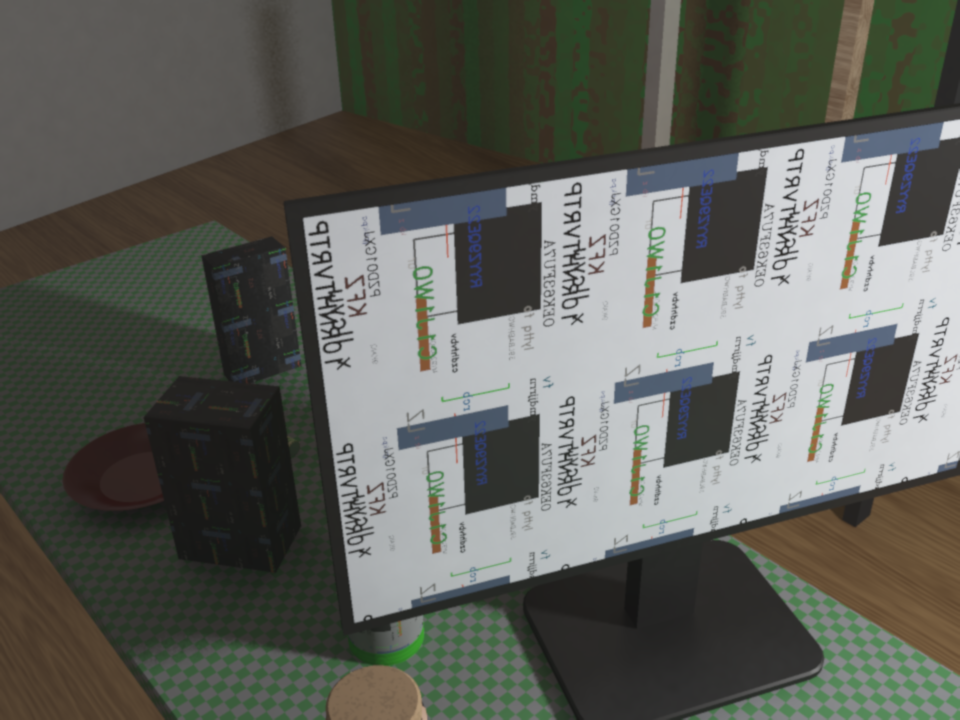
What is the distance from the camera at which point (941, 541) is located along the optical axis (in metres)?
2.205

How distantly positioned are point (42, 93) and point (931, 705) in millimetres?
3753

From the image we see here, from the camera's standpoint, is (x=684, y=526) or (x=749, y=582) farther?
(x=749, y=582)

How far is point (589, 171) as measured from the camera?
23.79 inches

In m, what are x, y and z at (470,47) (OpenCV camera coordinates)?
(-0.040, -1.322, 4.206)

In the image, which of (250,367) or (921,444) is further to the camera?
(250,367)

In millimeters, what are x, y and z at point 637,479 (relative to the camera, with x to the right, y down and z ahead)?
(119, 90, 749)

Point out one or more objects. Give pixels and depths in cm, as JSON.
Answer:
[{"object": "box", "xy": [252, 310], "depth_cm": 117.2}]

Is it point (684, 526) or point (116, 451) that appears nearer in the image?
point (684, 526)

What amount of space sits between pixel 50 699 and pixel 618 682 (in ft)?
4.863

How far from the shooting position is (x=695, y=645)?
2.747ft

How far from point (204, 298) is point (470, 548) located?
80.9cm

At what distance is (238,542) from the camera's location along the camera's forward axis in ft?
3.033

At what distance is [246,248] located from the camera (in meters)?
1.158

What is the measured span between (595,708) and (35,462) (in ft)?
2.213

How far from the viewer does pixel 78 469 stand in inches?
41.44

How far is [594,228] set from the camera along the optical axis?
0.625 m

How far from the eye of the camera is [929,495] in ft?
7.672
